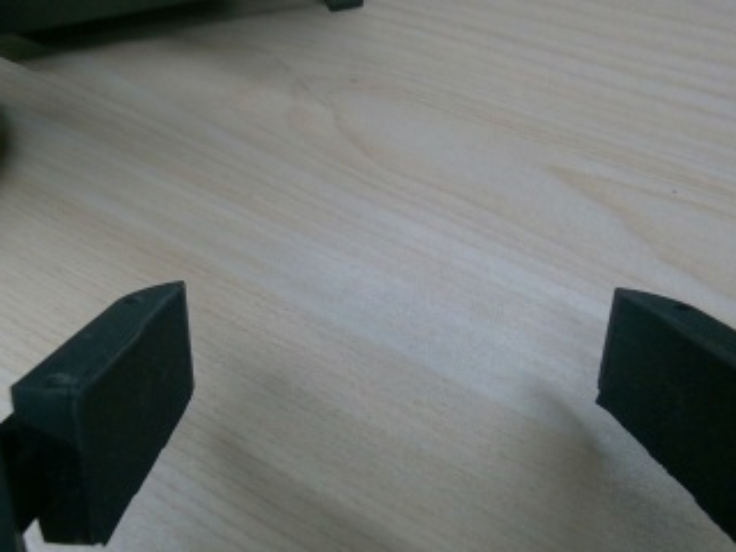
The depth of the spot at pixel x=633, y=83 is thirteen centimetres.
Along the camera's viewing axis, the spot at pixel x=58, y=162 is twelve centimetres out.
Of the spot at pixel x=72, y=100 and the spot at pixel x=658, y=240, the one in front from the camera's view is the spot at pixel x=658, y=240.
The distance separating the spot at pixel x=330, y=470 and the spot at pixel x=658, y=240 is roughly eight centimetres.
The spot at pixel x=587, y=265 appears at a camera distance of ten centimetres.
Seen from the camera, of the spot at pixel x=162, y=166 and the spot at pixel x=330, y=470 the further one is the spot at pixel x=162, y=166.
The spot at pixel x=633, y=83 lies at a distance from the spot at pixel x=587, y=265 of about six centimetres.
